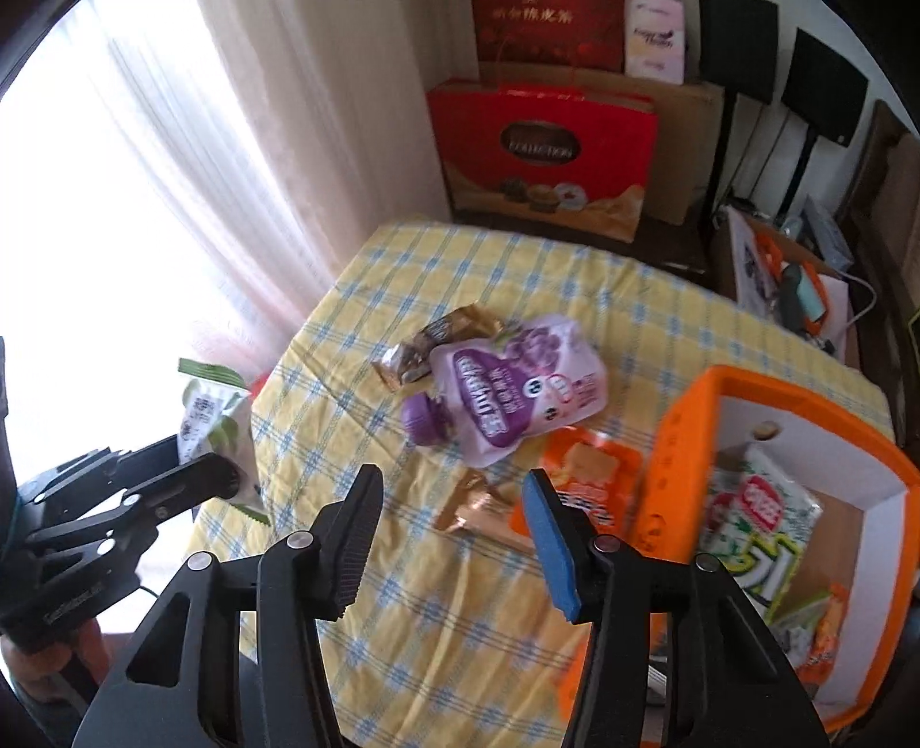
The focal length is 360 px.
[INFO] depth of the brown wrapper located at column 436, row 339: 22.6 centimetres.
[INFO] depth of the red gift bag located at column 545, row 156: 42.4 centimetres.
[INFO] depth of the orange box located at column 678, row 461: 13.6 centimetres.
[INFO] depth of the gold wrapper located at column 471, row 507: 18.4 centimetres.
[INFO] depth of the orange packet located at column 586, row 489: 16.7 centimetres.
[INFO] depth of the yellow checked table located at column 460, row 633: 16.0 centimetres.
